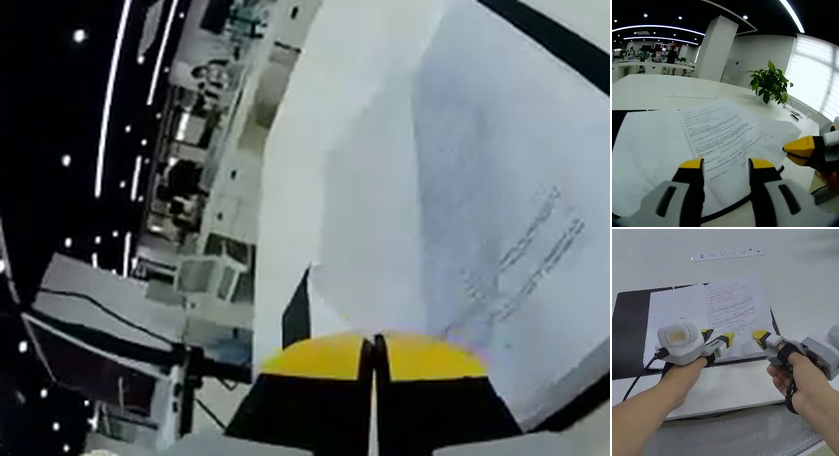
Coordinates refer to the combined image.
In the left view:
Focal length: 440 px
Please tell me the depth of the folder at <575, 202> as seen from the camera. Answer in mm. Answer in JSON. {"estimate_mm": 153}
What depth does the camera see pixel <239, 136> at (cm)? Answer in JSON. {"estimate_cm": 292}
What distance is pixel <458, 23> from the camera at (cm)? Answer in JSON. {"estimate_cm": 28}
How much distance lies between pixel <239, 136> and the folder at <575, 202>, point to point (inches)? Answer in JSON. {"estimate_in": 114}
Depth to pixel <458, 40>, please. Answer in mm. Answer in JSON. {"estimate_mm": 279}
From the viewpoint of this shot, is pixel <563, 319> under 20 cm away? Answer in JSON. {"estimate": true}
